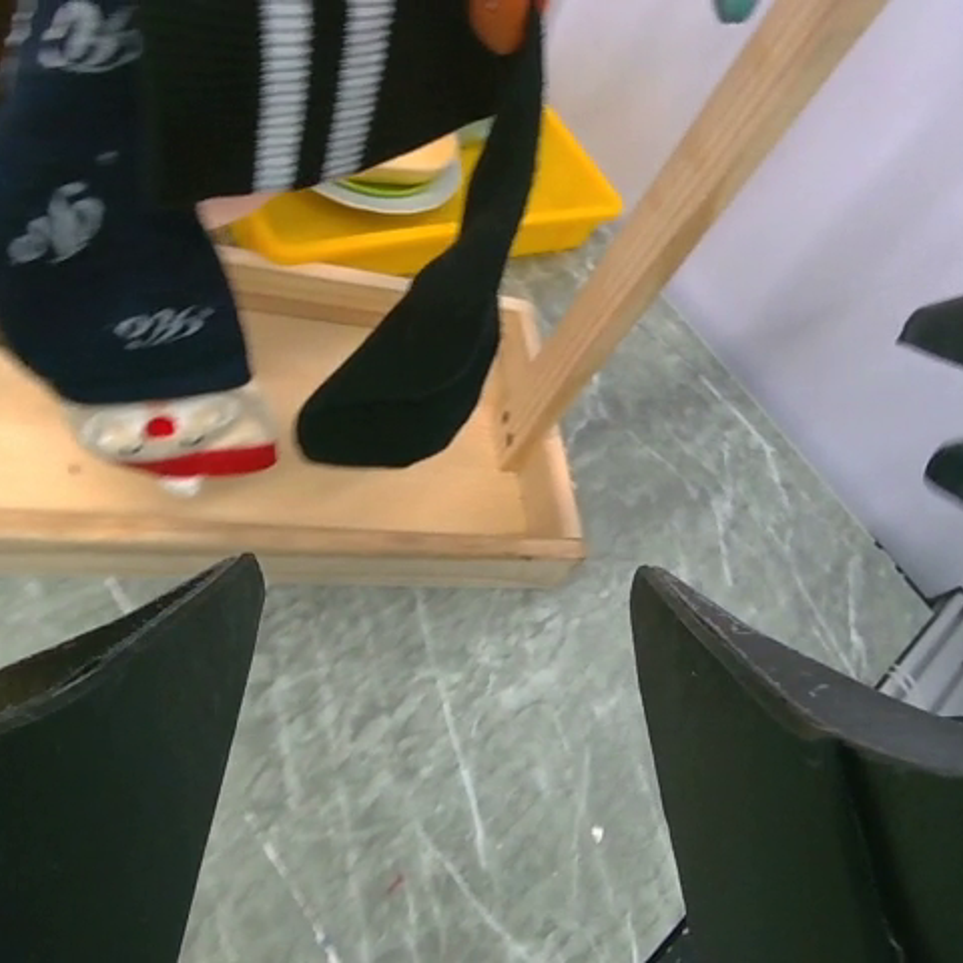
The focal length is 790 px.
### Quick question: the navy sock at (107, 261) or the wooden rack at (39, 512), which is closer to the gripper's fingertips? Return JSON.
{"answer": "navy sock"}

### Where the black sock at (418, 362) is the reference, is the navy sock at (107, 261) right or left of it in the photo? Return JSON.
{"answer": "left"}

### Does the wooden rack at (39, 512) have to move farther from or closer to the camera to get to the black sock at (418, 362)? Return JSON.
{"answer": "closer"}

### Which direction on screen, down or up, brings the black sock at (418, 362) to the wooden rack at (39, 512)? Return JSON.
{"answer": "down"}

